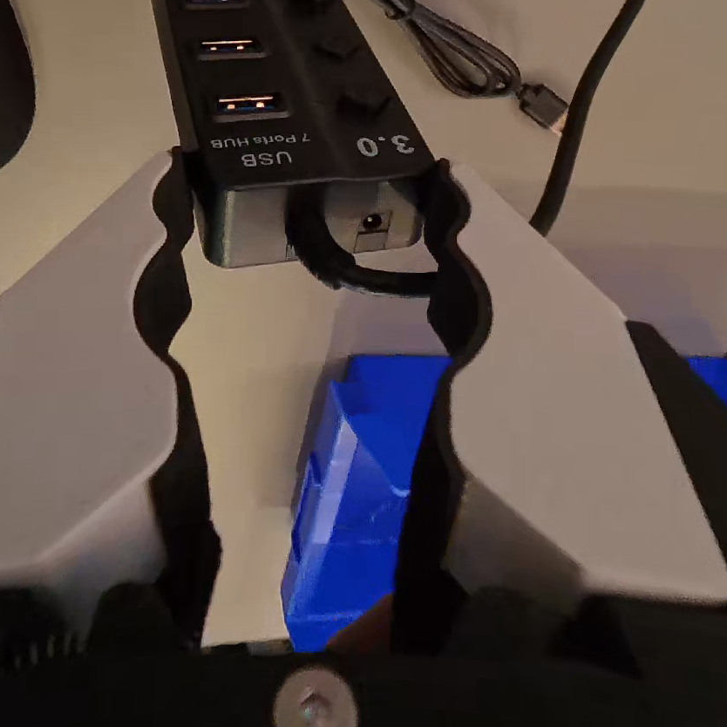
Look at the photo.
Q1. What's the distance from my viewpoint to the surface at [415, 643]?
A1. 0.081 m

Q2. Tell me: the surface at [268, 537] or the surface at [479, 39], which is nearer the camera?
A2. the surface at [479, 39]

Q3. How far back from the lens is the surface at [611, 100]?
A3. 0.332 m

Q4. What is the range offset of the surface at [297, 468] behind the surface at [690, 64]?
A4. 0.151 m

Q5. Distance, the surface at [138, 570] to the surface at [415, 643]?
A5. 0.030 m

